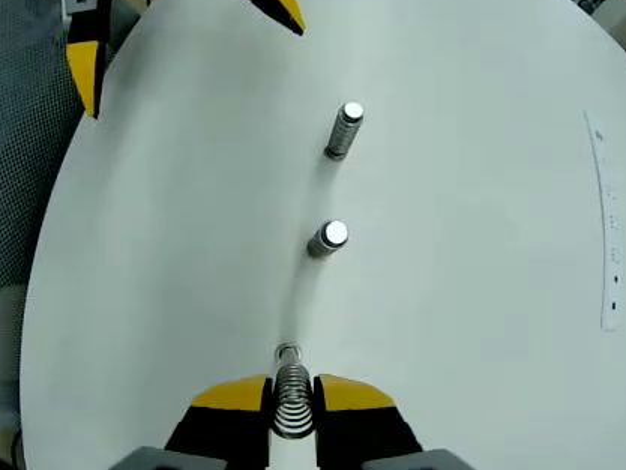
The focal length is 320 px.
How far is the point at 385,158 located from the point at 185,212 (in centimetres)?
15.6

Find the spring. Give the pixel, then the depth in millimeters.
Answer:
(291, 398), 99 millimeters

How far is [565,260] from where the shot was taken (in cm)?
24.8

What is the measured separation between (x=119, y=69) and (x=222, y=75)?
0.107 m

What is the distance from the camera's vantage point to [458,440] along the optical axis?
0.204m

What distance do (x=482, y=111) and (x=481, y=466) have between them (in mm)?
337

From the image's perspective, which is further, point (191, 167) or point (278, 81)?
point (278, 81)

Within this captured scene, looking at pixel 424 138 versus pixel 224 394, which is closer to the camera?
pixel 224 394

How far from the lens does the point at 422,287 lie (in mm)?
224

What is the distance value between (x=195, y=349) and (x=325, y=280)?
0.101 m

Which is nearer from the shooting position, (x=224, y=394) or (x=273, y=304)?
(x=224, y=394)

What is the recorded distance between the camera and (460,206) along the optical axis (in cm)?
24.0

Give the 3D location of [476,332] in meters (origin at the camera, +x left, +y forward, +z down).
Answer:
(-0.132, 0.223, 0.078)

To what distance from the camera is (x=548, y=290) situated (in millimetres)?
239

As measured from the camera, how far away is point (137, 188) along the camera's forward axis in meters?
0.210

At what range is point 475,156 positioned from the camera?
25.2 centimetres

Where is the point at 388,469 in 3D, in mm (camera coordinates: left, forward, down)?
(-17, 54, 51)

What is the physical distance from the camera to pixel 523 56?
0.983 ft
